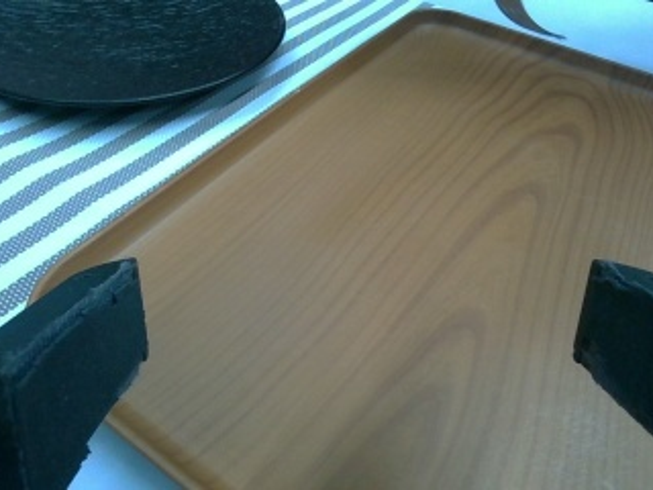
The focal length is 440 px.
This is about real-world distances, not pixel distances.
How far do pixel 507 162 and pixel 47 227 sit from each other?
0.782ft

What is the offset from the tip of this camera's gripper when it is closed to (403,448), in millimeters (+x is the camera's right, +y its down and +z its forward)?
(17, 59, 32)

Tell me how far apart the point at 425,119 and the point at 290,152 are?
0.091 m

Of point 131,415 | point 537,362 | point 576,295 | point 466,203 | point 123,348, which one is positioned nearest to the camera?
point 123,348

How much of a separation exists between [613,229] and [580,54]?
18.4 cm

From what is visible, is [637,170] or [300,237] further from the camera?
[637,170]

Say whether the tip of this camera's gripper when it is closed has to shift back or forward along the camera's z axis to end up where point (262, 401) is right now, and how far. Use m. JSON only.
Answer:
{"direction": "forward", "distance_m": 0.038}

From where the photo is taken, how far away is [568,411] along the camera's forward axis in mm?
159

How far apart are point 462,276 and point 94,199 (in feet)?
0.575

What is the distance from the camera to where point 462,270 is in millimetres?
198

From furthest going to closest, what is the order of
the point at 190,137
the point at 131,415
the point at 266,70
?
the point at 266,70 > the point at 190,137 > the point at 131,415

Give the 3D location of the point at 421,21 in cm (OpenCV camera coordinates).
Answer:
(7.8, -18.3, 36.2)

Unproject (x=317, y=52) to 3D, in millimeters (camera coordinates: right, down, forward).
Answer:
(-7, -143, 327)

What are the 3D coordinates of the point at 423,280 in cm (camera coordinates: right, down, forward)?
(4.2, 1.5, 19.2)

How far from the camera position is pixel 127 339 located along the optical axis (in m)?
0.078

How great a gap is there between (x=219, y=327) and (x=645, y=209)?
0.748 ft

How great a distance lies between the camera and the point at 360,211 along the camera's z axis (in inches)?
8.51

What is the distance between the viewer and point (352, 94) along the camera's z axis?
0.284m

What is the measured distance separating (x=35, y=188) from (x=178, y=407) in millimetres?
138

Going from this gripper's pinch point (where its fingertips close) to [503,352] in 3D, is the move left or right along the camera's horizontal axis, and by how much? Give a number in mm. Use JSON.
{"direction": "right", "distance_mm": 60}

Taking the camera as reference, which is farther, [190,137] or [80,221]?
[190,137]

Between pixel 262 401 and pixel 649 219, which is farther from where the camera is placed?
pixel 649 219

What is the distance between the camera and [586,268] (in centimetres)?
20.6

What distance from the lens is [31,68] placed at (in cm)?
25.7

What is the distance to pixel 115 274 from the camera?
7.7cm

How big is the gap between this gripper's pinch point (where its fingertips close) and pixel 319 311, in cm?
6.7

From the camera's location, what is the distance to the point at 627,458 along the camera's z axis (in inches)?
5.92
